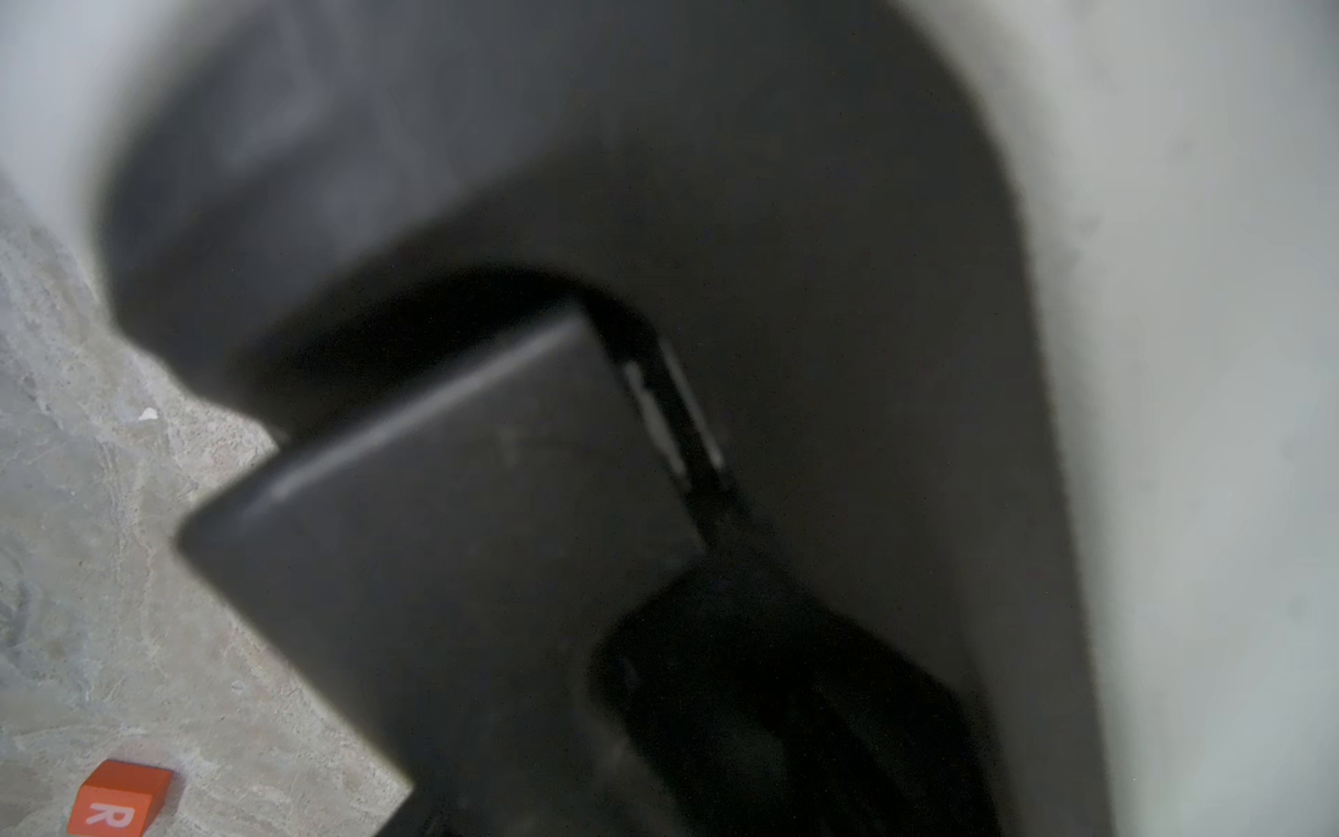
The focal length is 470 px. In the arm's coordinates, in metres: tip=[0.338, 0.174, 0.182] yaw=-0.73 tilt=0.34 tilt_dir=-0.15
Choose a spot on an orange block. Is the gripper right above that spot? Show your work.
Orange block: pixel (118, 803)
Where the gripper would land: (566, 450)
Offset right in the picture ≈ -0.232 m
Offset up in the picture ≈ -0.154 m
Picture right, in the arm's axes = (cos(yaw), sin(yaw)) = (cos(-0.73), sin(-0.73)) = (0.745, -0.667)
Picture up, in the arm's axes = (-sin(yaw), cos(yaw)) = (0.667, 0.745)
Move = offset right * picture right + offset up * picture up = -0.232 * (0.745, -0.667) + (-0.154) * (0.667, 0.745) = (-0.276, 0.040) m
Goal = tip + move = (0.338, 0.174) + (-0.276, 0.040) = (0.062, 0.214) m
Distance to move = sqrt((-0.276)^2 + 0.040^2) = 0.279 m
Lined up (within 0.02 m)? 0.279 >= 0.02, so no
